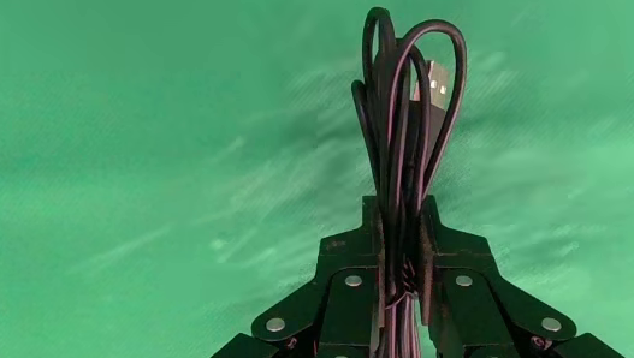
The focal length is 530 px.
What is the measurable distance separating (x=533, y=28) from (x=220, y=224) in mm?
133

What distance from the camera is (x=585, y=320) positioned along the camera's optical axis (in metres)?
0.198

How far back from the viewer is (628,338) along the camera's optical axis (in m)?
0.197

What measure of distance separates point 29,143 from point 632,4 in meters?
0.220

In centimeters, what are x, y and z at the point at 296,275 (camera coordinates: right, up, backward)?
(-0.7, -3.7, -20.2)

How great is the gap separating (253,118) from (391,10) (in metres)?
0.062

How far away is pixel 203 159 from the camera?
0.196 m

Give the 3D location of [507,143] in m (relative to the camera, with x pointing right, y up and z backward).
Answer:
(0.070, 0.013, -0.188)

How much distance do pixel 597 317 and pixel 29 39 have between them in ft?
0.771

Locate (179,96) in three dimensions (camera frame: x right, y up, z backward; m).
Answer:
(-0.048, 0.029, -0.194)

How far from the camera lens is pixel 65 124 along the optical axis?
0.649 feet

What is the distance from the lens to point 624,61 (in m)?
0.181

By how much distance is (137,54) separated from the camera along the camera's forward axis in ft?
0.632

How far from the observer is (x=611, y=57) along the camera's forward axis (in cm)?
18.1

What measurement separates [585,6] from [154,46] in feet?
0.497

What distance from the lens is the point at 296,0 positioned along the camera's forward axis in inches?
7.33

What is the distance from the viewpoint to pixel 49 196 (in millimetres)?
202

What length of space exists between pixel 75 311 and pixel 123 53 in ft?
0.327
